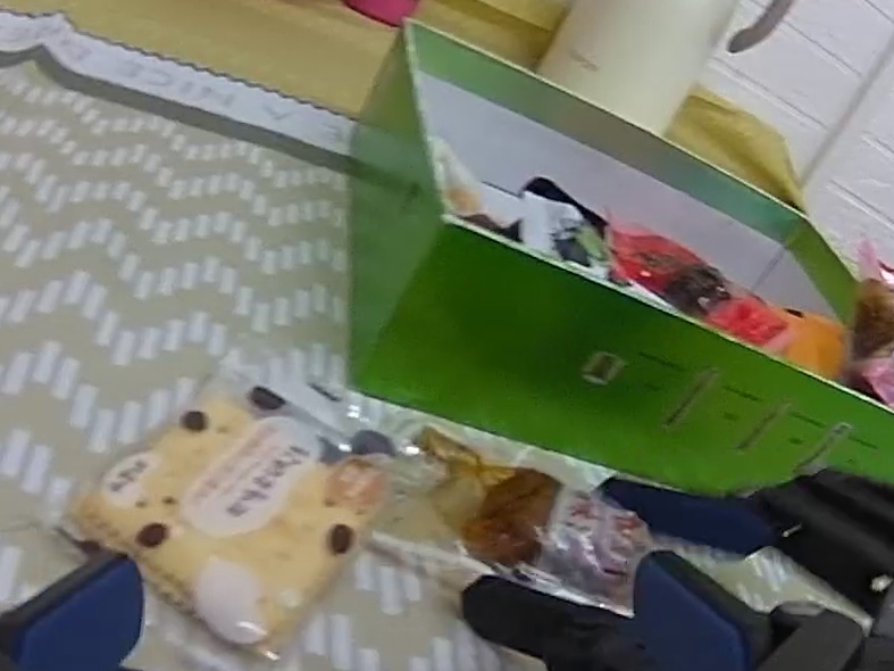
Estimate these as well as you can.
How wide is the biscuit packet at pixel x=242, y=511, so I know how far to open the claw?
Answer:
around 2.3 in
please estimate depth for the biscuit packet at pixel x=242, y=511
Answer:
around 7.8 in
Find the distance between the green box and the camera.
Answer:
around 10.4 in
